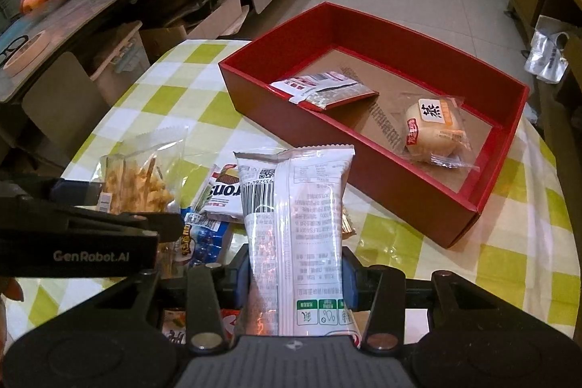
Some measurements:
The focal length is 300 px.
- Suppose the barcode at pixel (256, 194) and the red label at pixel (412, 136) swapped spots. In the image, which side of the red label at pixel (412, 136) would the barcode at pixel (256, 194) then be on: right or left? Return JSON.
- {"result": "right"}
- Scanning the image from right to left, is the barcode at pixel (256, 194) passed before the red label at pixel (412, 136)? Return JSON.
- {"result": "no"}
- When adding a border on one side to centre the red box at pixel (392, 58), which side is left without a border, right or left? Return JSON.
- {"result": "left"}
